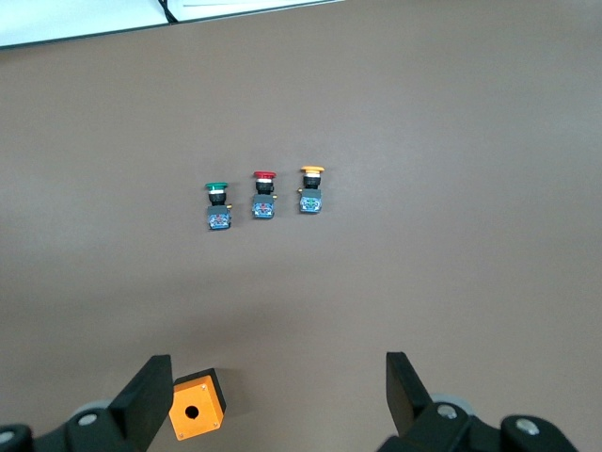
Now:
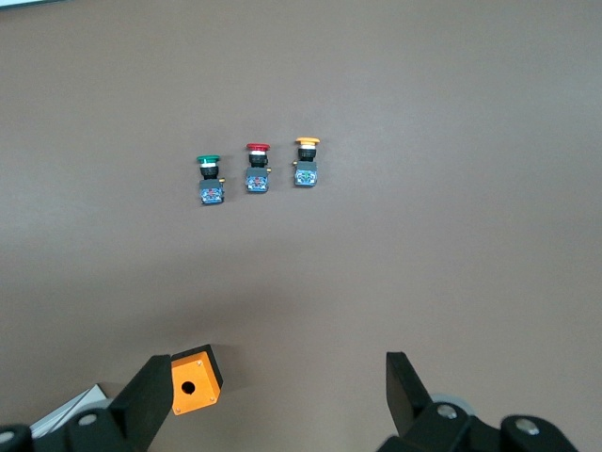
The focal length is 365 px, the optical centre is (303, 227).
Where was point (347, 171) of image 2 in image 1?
[350, 199]
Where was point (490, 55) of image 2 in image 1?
[487, 89]
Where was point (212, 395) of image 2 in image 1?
[215, 419]
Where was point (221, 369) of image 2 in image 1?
[225, 394]
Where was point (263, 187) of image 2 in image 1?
[269, 214]
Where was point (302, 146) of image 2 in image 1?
[307, 174]
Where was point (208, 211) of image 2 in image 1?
[215, 236]
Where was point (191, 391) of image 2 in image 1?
[194, 415]
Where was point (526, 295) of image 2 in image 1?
[527, 321]
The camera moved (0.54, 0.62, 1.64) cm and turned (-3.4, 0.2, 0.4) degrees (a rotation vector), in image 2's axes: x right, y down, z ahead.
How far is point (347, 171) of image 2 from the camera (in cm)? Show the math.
Match in image 1: (350, 199)
Lens distortion: small
Corrected for the turn = (350, 199) rotated by (3.4, -0.2, -0.4) degrees = (349, 177)
Disparity in y = 177 - 171 = 6 px, too small to triangulate
Depth ≈ 61.7 cm
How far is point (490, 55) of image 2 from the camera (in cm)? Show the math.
Match in image 1: (487, 89)
Lens distortion: small
Corrected for the turn = (487, 89) rotated by (3.4, -0.2, -0.4) degrees = (489, 63)
Disparity in y = 63 - 55 = 8 px, too small to triangulate
Depth ≈ 60.5 cm
